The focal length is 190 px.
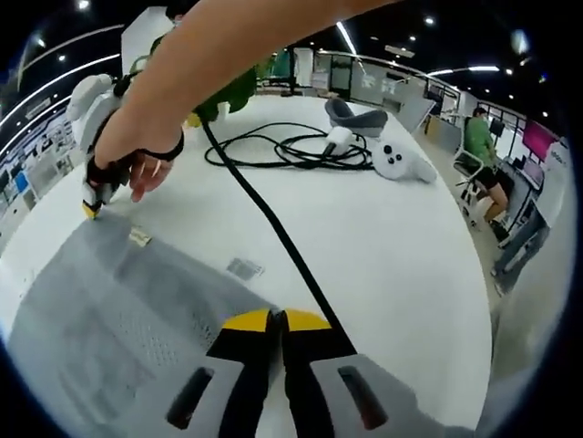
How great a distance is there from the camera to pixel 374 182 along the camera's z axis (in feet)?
0.866

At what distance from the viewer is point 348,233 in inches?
7.30

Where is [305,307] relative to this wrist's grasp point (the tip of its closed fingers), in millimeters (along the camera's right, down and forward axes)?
(17, 10, 5)

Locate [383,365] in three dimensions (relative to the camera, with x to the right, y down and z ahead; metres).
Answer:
(0.067, 0.097, 0.092)

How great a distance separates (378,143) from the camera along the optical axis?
0.921 feet

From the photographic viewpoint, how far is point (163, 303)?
12.1 centimetres

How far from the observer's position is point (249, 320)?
0.302 ft

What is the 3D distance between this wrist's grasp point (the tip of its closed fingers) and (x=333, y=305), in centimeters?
4.0

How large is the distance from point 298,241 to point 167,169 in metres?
0.182

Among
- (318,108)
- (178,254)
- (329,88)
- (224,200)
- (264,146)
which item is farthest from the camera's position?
(329,88)

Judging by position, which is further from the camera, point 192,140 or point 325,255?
point 192,140

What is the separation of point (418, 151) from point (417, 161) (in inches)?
10.31

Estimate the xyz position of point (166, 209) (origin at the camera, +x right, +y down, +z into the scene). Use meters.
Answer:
(-0.146, -0.016, 0.207)

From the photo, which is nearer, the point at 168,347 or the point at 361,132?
the point at 168,347

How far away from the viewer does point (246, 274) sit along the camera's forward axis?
0.149m

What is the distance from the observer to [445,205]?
0.234 m

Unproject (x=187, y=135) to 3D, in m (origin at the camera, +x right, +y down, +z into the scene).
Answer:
(-0.271, -0.242, 0.450)

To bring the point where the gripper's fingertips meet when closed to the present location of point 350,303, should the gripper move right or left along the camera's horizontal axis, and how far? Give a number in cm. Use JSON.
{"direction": "right", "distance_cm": 5.2}

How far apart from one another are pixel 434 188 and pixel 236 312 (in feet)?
1.188

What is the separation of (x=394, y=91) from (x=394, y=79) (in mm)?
417

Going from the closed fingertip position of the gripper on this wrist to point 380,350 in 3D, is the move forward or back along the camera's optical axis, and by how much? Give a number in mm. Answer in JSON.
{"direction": "back", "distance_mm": 24}

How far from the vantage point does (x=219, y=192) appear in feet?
0.762

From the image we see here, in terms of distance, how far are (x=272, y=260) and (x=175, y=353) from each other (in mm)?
109

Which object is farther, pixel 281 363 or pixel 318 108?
pixel 318 108

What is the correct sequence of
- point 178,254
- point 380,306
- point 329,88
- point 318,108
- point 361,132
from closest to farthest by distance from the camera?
point 380,306
point 178,254
point 361,132
point 318,108
point 329,88

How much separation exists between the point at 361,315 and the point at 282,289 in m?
0.062

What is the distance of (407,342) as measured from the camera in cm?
10.1
